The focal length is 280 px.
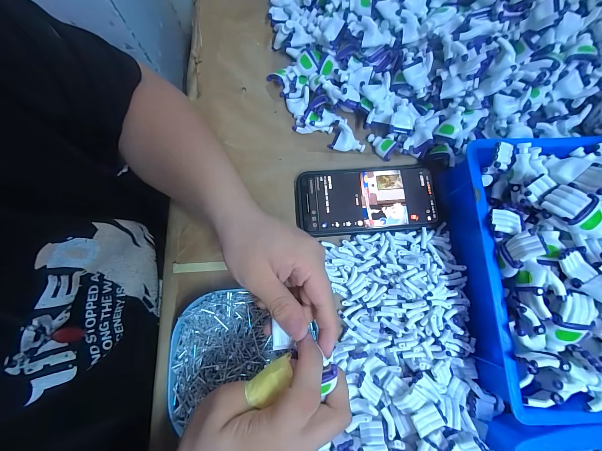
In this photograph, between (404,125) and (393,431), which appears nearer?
(393,431)

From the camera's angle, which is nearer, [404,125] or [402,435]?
[402,435]

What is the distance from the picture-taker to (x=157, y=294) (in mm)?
343

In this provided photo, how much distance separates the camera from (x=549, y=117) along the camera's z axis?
1.056ft

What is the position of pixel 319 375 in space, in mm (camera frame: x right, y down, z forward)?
(11, 93, 175)

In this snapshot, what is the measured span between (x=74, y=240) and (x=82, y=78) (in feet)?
0.460

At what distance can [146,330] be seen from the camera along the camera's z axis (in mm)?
355

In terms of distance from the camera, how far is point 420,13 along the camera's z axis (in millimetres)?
320

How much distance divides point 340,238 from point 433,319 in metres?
0.124

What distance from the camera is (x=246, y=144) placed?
13.97 inches

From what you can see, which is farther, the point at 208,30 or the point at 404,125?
the point at 208,30

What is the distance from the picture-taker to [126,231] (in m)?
0.291

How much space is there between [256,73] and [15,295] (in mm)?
346

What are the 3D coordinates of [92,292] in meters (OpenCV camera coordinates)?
(-0.206, 0.066, 0.279)

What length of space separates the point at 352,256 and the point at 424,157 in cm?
15.2

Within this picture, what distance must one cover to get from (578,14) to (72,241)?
1.751 feet

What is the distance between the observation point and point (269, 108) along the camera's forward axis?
37.0 centimetres

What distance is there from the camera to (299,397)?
0.168 meters

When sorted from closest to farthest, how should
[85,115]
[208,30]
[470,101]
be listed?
[85,115], [470,101], [208,30]

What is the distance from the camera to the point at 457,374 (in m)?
0.281

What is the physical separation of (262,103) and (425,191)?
236 mm

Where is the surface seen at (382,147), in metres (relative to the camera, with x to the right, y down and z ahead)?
(0.098, -0.095, 0.342)

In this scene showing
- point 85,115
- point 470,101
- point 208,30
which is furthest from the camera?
point 208,30
